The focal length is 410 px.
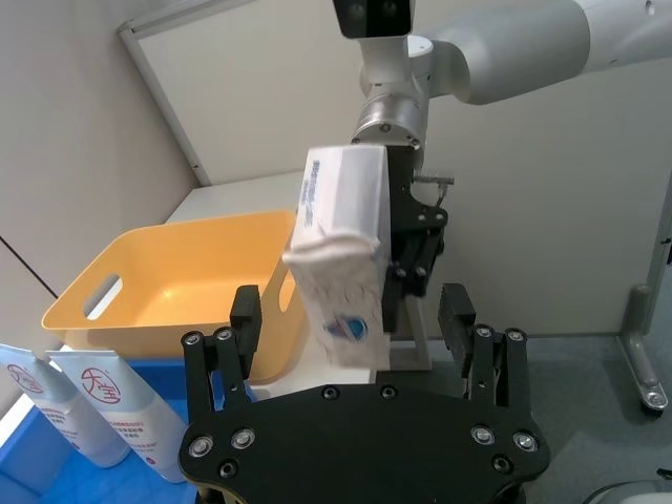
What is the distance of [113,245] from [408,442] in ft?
1.865

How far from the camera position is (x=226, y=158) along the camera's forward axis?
0.941 meters

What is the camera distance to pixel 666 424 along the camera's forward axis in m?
1.038

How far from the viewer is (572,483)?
3.188 feet

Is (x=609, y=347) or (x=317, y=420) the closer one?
(x=317, y=420)

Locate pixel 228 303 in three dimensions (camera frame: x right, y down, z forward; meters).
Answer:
(-0.152, 0.073, 0.586)

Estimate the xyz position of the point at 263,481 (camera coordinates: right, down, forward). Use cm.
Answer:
(-1.7, 5.4, 9.7)

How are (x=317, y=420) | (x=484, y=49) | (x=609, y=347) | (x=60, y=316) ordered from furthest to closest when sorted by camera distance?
1. (x=609, y=347)
2. (x=60, y=316)
3. (x=484, y=49)
4. (x=317, y=420)

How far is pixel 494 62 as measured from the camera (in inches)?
14.55

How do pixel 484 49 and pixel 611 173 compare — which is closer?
pixel 484 49

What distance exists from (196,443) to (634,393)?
1.367m

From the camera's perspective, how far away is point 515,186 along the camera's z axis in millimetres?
896

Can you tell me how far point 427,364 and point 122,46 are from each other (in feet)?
3.848

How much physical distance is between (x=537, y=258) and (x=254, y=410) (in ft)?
3.418

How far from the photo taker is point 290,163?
929 millimetres

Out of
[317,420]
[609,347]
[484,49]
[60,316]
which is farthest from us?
[609,347]

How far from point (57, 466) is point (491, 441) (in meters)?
0.540

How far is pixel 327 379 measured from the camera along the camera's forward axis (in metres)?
0.476

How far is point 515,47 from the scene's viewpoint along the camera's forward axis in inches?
14.44

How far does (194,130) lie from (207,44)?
191 mm

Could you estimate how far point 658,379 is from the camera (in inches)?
42.41

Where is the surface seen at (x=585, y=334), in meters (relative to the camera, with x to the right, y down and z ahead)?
(0.727, 0.238, 1.189)

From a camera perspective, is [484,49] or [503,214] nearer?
[484,49]
